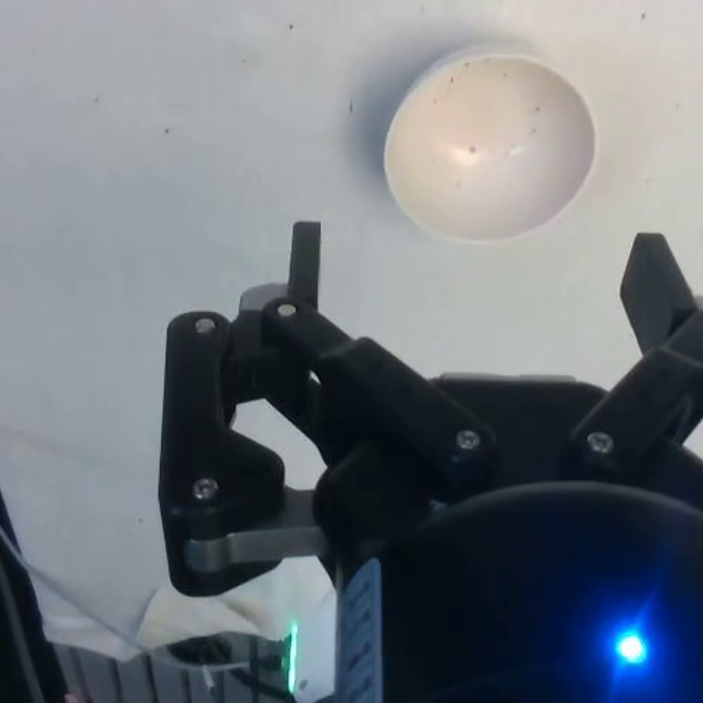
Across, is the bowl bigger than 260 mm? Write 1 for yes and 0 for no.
0

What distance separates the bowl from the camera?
~545 mm

